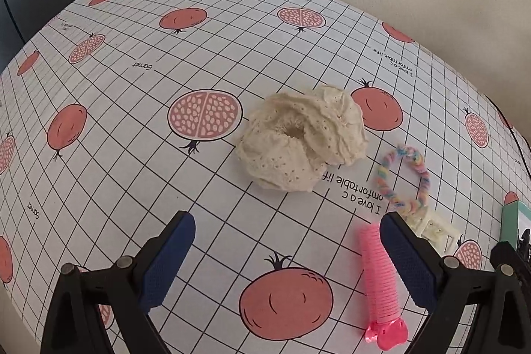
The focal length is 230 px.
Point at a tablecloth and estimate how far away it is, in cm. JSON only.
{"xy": [137, 124], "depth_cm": 19.0}
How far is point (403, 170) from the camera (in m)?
0.213
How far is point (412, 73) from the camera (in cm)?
29.1
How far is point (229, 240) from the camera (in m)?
0.162
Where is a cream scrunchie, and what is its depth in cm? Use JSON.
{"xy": [302, 139], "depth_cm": 17.4}
